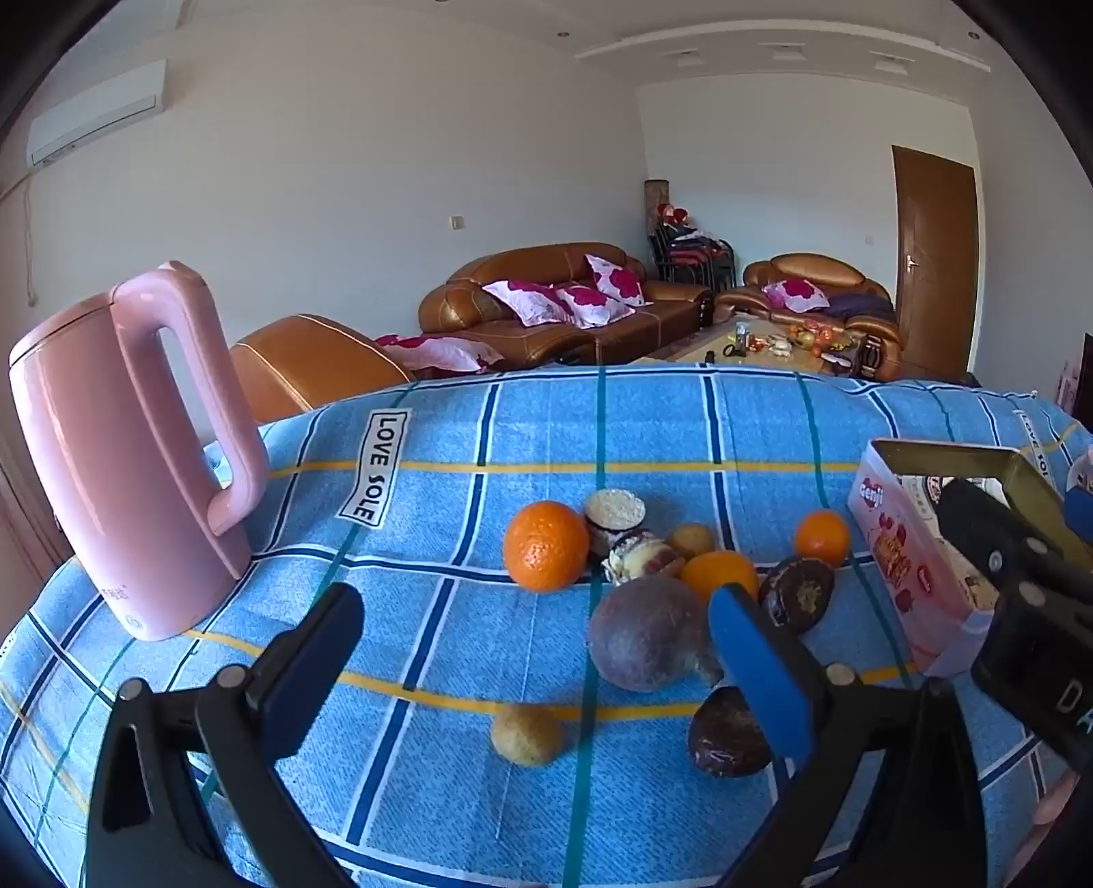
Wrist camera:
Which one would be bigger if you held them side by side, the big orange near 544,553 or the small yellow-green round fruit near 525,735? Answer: The big orange
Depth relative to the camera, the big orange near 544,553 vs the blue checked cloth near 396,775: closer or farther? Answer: Farther
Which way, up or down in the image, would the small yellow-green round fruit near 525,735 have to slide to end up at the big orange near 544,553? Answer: Up
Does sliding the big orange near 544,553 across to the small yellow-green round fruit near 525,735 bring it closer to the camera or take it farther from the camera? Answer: Closer
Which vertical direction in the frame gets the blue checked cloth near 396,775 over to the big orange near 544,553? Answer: Up
